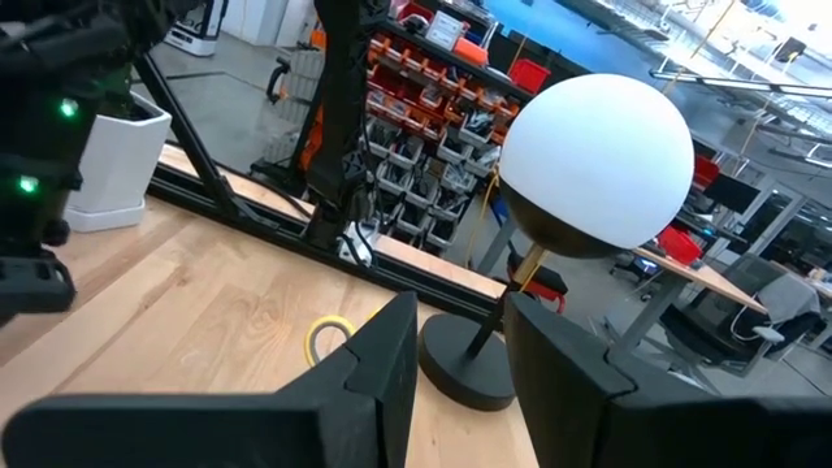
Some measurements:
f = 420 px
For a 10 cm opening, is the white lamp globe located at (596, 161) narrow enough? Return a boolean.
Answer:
False
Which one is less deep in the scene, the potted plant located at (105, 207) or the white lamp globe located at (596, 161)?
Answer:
The white lamp globe
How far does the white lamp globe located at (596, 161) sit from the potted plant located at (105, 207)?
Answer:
About 539 mm
